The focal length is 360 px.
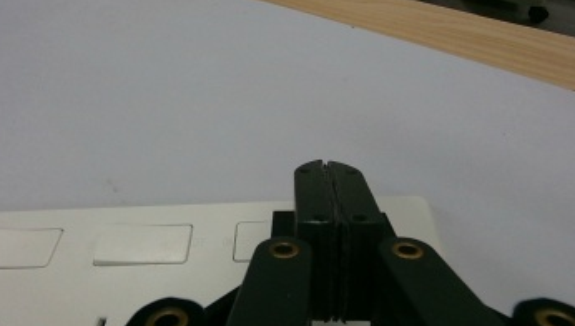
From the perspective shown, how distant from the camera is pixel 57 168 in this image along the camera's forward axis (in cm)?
17.3

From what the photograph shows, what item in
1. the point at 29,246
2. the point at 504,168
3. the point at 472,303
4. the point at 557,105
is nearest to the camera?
the point at 472,303

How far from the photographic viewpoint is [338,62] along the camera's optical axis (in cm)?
21.5

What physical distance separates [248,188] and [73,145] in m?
0.096

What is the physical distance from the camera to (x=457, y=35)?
26.4 cm

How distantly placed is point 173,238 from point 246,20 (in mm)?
187

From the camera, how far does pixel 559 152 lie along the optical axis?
0.523 feet

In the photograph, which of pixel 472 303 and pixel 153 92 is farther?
pixel 153 92

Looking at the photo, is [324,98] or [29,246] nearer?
[29,246]

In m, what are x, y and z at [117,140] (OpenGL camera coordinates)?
(-0.086, 0.011, -0.183)

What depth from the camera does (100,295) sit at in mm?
104

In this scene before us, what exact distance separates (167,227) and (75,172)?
0.082 meters

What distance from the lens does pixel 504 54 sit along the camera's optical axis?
0.246 metres

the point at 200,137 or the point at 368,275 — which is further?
the point at 200,137

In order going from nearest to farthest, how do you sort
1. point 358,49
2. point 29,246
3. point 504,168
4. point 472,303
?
point 472,303
point 29,246
point 504,168
point 358,49

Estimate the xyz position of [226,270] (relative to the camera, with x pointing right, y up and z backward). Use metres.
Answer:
(-0.018, -0.032, -0.107)

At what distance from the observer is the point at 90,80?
0.219 metres

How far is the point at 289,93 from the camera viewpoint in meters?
0.198

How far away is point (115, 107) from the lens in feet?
0.660

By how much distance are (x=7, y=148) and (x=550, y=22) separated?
5.657 feet

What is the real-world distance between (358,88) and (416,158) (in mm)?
56

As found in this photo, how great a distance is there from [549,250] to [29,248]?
18.0 cm

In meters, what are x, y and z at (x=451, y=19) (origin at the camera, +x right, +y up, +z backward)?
(0.128, 0.112, -0.280)
